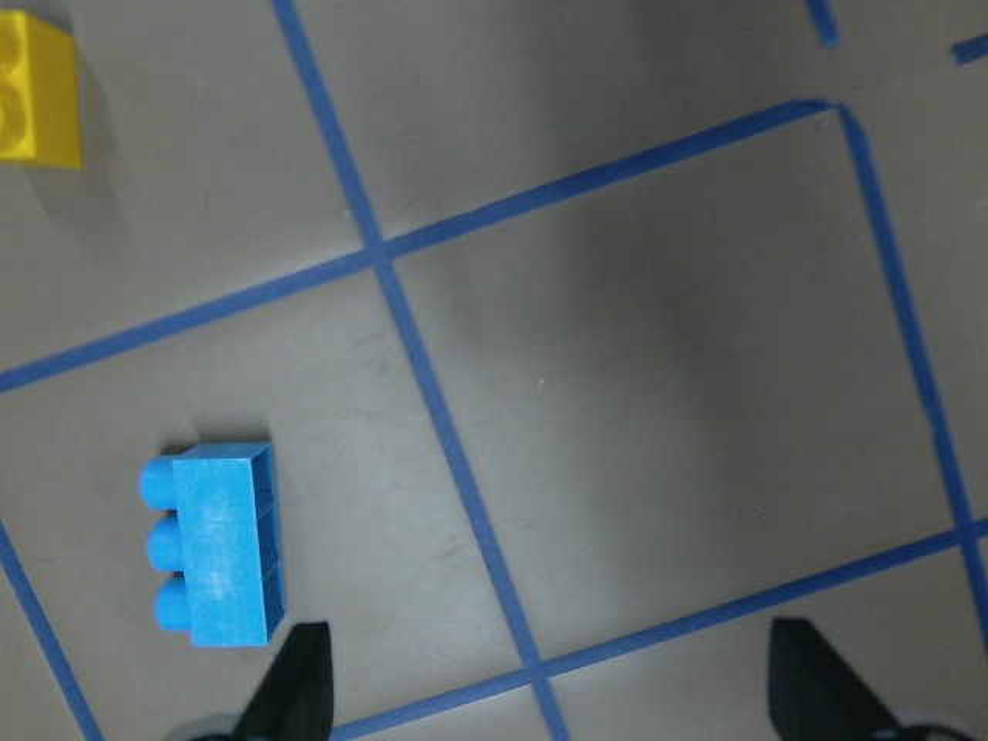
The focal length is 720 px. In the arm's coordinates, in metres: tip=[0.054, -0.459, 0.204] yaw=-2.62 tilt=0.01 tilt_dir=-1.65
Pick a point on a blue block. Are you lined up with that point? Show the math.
Blue block: pixel (213, 539)
Where the gripper would land: (522, 441)
Offset right in the picture ≈ -0.151 m
Offset up in the picture ≈ -0.039 m
Picture right, in the arm's axes = (cos(yaw), sin(yaw)) = (cos(-2.62), sin(-2.62)) = (-0.867, -0.498)
Picture up, in the arm's axes = (-sin(yaw), cos(yaw)) = (0.498, -0.867)
Move = offset right * picture right + offset up * picture up = -0.151 * (-0.867, -0.498) + (-0.039) * (0.498, -0.867) = (0.111, 0.109) m
Target = tip + move = (0.054, -0.459) + (0.111, 0.109) = (0.165, -0.350) m
Distance to move = sqrt(0.111^2 + 0.109^2) = 0.156 m
Lined up (within 0.02 m)? 0.156 >= 0.02, so no
